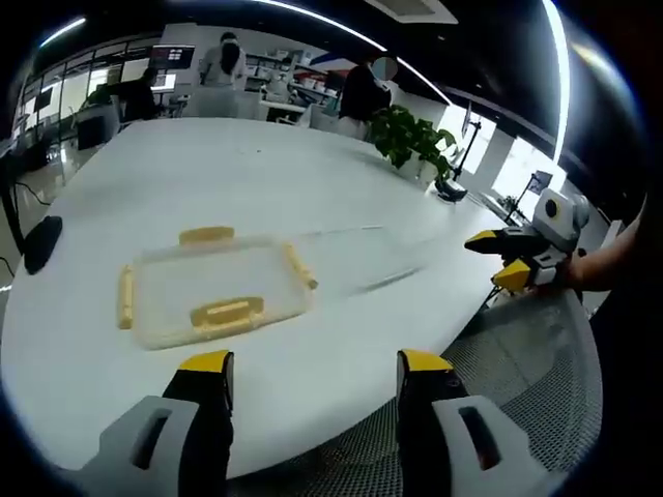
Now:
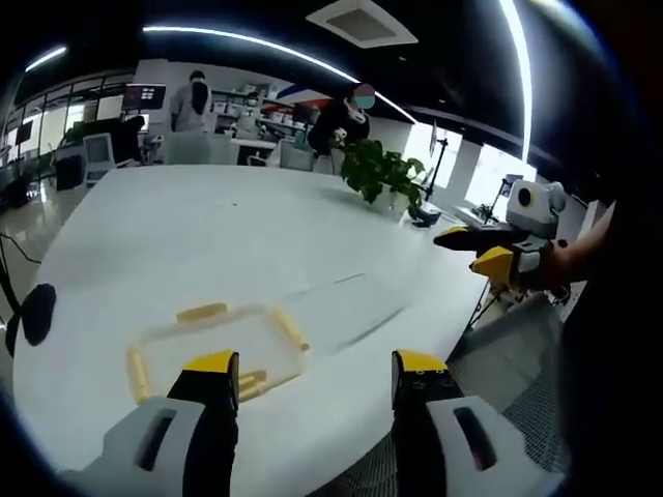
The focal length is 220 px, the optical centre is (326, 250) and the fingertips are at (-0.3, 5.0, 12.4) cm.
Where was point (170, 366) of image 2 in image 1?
[163, 289]
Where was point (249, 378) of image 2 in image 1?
[241, 303]
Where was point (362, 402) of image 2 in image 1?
[367, 367]
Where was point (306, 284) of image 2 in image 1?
[321, 226]
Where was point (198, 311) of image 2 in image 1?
[203, 232]
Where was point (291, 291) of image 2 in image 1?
[303, 229]
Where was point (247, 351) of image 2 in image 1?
[247, 281]
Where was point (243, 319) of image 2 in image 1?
[250, 249]
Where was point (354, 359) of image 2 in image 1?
[364, 308]
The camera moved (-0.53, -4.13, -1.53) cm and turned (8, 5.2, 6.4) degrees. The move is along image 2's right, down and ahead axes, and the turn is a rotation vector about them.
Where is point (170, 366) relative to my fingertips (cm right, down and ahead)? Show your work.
Same point in image 1: (163, 289)
Lens distortion: too large to triangulate
Depth by eye ≈ 15.7 cm
Right of the camera ≈ -15.9 cm
Down from the camera ≈ 11.8 cm
From the fingertips = (right, down, depth) - fingertips = (-15.9, 11.8, 15.7) - (-0.3, 5.0, 12.4) = (-15.6, 6.8, 3.3) cm
Between the fingers? no
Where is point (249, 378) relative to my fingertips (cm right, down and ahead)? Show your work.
Same point in image 1: (241, 303)
Lens distortion: too large to triangulate
Depth by eye ≈ 15.9 cm
Right of the camera ≈ -6.7 cm
Down from the camera ≈ 11.1 cm
From the fingertips = (right, down, depth) - fingertips = (-6.7, 11.1, 15.9) - (-0.3, 5.0, 12.4) = (-6.4, 6.1, 3.5) cm
Between the fingers? no
